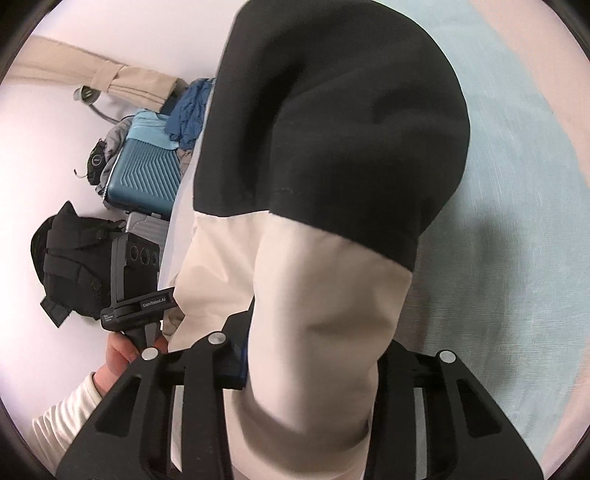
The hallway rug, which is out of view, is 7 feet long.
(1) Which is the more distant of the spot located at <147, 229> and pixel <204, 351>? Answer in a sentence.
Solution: The spot located at <147, 229> is more distant.
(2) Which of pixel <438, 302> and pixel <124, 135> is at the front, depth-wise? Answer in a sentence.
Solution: Pixel <438, 302> is nearer.
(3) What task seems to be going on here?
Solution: Handling or folding a garment
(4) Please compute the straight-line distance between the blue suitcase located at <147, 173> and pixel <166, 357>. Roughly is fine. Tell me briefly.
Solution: About 860 mm, straight-line.
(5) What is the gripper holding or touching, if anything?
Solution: A black and cream piece of fabric
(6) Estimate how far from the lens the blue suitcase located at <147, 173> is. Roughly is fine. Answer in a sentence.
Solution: It's roughly 683 mm from the lens.
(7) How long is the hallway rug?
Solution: 7 feet
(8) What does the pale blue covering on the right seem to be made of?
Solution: It seems to be made of woven fabric.
